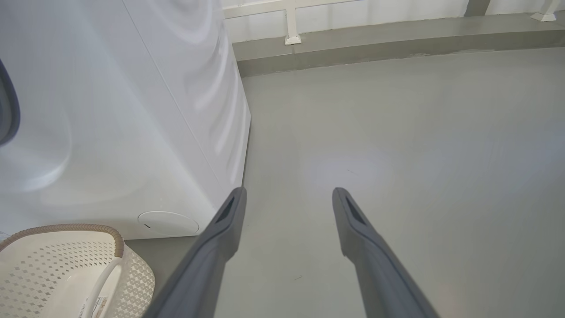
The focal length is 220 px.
Guess how far the round filter cap at (167, 222) is from the lens.
approx. 38.6 cm
Which is the more distant of the point at (423, 17) and the basket at (53, 270)?
the point at (423, 17)
Does the camera see the white washing machine at (111, 133) at a greater distance than the white post at (291, 26)? Write 1 for yes and 0 for no.
0
Tell me if the point at (457, 260) is farther away than the point at (421, 20). Write 1 for yes and 0 for no.
0
Compute the depth of the point at (317, 264) in camera coordinates.
approx. 38.2 cm
